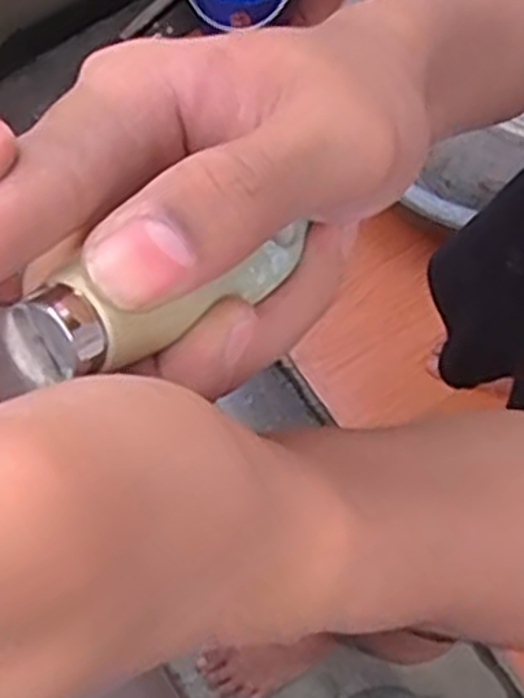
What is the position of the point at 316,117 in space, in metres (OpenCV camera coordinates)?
(0.011, -0.045, 0.174)

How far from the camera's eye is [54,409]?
0.124 metres

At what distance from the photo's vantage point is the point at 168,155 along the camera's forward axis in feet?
0.607

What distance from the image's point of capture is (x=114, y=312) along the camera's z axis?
159 millimetres

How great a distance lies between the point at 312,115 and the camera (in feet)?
0.570

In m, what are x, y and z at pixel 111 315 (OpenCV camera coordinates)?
(-0.026, -0.006, 0.159)

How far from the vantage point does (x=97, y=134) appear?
6.43 inches

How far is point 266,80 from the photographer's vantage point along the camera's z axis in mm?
187

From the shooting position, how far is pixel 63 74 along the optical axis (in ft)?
5.798

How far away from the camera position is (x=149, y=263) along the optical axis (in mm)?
159

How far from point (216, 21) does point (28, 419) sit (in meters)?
1.525

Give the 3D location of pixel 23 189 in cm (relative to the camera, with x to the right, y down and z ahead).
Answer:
(-3.8, -2.5, 14.4)

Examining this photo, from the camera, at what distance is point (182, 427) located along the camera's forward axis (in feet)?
0.450
